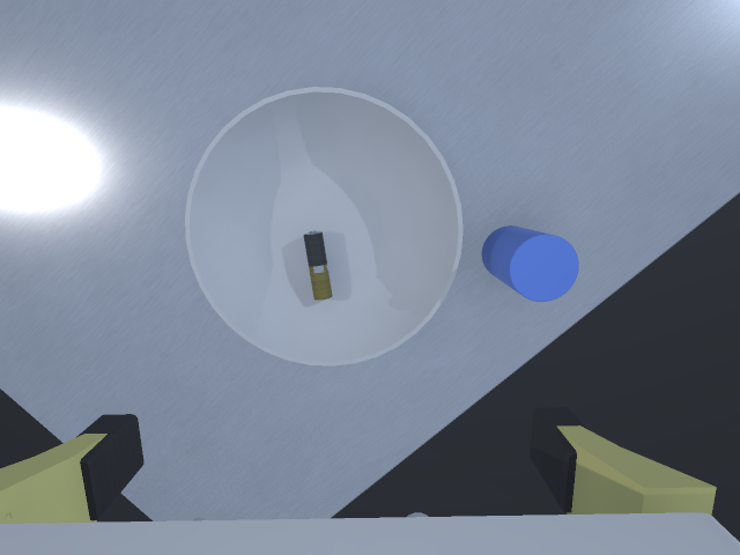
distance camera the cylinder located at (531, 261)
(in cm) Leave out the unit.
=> 25.4
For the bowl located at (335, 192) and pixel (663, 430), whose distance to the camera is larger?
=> pixel (663, 430)
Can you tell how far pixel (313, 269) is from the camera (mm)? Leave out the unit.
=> 308
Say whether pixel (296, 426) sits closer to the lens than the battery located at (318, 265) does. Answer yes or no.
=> no
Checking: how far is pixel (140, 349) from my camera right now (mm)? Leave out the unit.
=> 344
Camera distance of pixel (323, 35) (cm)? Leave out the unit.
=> 29.5
